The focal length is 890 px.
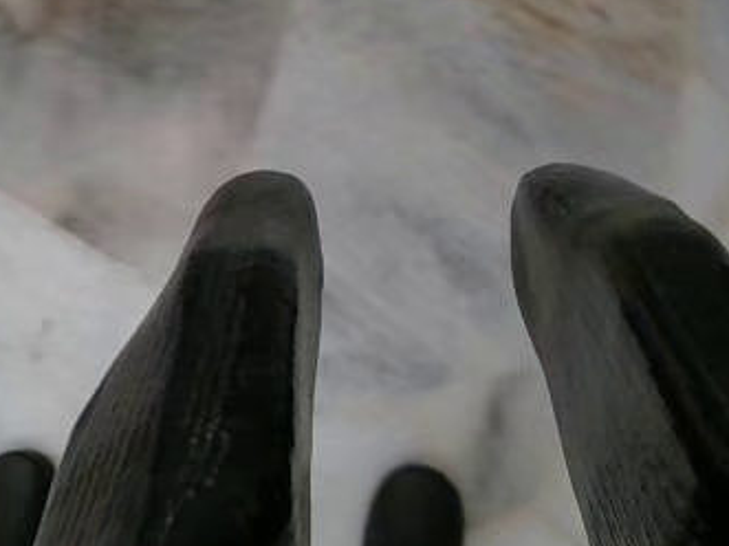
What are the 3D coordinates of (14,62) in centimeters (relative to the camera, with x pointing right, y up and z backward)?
(-30.7, 18.3, -74.9)

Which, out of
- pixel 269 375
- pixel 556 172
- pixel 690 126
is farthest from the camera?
pixel 690 126

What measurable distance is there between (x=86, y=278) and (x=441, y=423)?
0.30 metres

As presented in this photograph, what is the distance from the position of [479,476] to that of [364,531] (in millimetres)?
94

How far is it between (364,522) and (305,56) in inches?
14.53

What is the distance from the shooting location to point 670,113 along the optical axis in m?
0.70

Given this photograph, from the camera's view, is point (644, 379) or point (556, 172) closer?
point (644, 379)

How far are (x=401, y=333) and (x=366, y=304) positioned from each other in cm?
3.5

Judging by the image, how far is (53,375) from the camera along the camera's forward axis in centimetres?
70.9

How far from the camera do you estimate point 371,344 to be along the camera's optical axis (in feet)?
2.28

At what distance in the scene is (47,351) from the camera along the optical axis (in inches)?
28.02

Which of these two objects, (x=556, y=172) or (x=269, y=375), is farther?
(x=556, y=172)

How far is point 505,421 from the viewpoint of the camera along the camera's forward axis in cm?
68.0

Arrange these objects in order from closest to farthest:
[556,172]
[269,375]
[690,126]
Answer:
1. [269,375]
2. [556,172]
3. [690,126]

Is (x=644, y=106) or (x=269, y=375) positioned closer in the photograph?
(x=269, y=375)

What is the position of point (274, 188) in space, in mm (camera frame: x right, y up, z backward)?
(-10, 9, -92)

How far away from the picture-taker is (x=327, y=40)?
0.72 meters

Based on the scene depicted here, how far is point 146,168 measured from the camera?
723mm

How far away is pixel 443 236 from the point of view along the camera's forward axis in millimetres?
698

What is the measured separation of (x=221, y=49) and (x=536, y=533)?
17.72 inches

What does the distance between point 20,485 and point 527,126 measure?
0.48 m

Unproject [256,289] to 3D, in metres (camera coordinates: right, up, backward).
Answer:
(-0.008, -0.001, -0.068)

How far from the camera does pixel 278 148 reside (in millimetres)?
717
